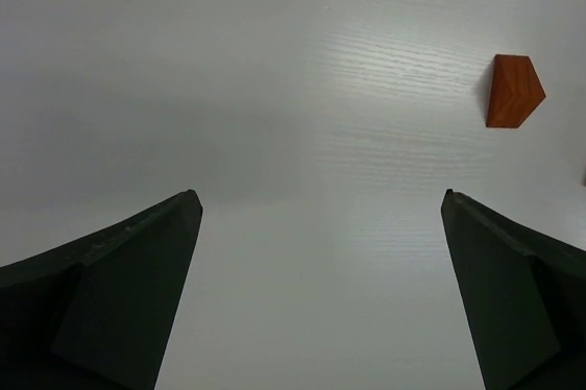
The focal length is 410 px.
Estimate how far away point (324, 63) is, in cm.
29.8
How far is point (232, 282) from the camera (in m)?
0.32
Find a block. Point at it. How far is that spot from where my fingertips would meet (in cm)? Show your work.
Where the fingertips would meet: pixel (319, 199), depth ≈ 14.9 cm
Block: pixel (517, 93), depth ≈ 30.2 cm
Ahead = object depth - fingertip depth = 30.2 - 14.9 = 15.3 cm
Right of the fingertips ≈ 14.0 cm
Down from the fingertips ≈ -6.0 cm
Distance = √(ahead² + right² + down²) = √(15.3² + 14.0² + (-6.0)²) = 21.6 cm
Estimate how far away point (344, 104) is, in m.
0.31
